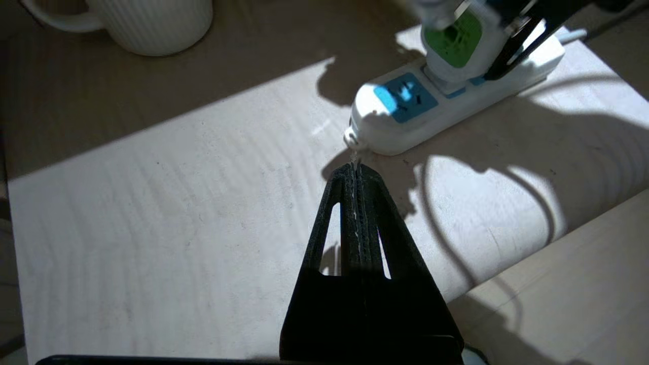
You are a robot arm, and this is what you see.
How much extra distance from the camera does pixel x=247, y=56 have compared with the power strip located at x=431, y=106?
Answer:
About 6.0 centimetres.
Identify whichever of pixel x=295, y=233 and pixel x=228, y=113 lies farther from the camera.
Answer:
It would be pixel x=228, y=113.
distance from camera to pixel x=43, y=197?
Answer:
Pixel x=43, y=197 sits about 23.2 centimetres away.
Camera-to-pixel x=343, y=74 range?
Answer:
That's 28.2 centimetres.
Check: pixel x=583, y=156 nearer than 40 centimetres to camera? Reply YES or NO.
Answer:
YES
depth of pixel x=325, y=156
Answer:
24.8 centimetres from the camera.
